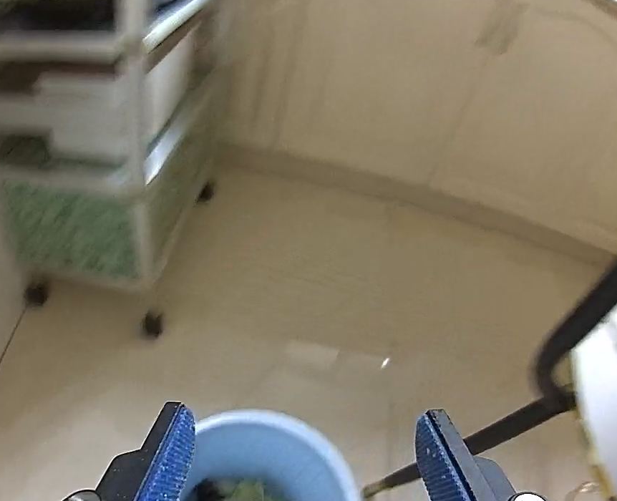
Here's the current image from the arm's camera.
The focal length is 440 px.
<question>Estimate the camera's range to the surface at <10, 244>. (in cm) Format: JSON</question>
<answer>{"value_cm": 82.3}</answer>
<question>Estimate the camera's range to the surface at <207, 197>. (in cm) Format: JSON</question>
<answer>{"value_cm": 120.7}</answer>
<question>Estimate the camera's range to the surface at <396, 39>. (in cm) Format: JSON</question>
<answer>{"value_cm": 93.2}</answer>
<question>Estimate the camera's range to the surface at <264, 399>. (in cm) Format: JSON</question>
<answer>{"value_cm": 87.6}</answer>
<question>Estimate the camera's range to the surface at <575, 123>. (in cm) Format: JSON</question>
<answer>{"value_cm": 97.4}</answer>
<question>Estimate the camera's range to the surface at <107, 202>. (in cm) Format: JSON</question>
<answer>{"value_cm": 73.1}</answer>
